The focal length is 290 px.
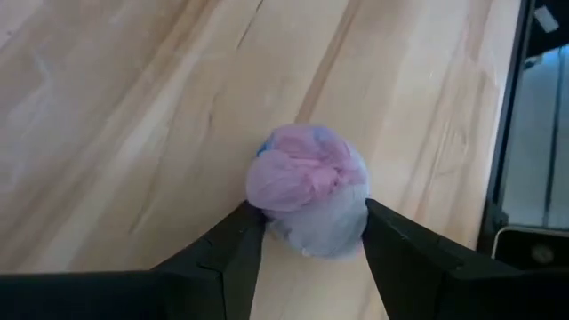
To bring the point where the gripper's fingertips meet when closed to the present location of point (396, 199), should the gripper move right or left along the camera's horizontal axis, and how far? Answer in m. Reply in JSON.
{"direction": "right", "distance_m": 0.044}

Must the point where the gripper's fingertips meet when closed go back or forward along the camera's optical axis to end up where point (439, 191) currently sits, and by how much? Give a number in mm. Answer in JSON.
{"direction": "forward", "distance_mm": 49}

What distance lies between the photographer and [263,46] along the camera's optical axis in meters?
0.116

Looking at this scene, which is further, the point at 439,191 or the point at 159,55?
the point at 439,191

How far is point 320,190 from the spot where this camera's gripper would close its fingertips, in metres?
0.023

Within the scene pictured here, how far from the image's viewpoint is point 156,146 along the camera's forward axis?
9.4 cm

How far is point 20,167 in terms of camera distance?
78mm

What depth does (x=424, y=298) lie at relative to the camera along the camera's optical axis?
2.55 inches

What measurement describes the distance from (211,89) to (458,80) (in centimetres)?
15.5

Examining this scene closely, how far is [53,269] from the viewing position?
7.9cm

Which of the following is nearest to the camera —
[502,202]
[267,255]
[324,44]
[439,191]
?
[267,255]

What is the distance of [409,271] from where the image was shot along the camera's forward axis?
71 mm

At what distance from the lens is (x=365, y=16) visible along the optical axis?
14.6 centimetres

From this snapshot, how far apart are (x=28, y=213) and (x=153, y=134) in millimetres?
39

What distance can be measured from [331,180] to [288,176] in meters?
0.014

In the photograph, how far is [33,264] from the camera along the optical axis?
7.7cm

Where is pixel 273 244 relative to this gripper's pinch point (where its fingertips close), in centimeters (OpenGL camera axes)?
(-1.5, -1.2, 0.0)

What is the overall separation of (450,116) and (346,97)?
0.079 m

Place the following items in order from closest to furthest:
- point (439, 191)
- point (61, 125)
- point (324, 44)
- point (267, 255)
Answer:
point (61, 125) < point (267, 255) < point (324, 44) < point (439, 191)

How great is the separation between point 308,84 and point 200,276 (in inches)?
3.73

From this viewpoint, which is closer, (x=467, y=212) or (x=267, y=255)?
(x=267, y=255)

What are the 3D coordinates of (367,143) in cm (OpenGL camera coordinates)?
(3.9, 0.9, -13.7)

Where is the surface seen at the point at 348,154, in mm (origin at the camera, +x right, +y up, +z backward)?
(21, 3, -98)

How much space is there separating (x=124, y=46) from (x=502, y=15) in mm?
257

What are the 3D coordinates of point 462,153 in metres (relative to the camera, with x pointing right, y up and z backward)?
(0.106, 0.006, -0.173)

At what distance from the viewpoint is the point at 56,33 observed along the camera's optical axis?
8.4cm

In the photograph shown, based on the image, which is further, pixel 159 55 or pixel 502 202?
pixel 502 202
